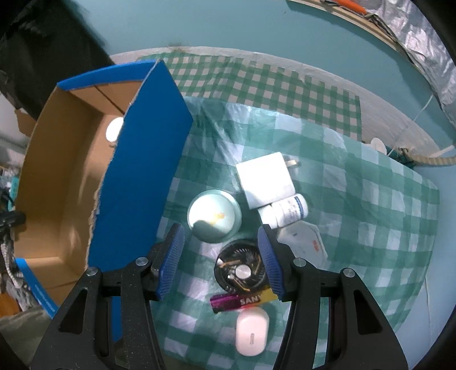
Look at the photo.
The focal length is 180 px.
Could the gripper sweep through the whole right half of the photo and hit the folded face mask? yes
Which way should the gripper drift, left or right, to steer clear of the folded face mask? left
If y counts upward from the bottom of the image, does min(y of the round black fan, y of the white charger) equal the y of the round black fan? yes
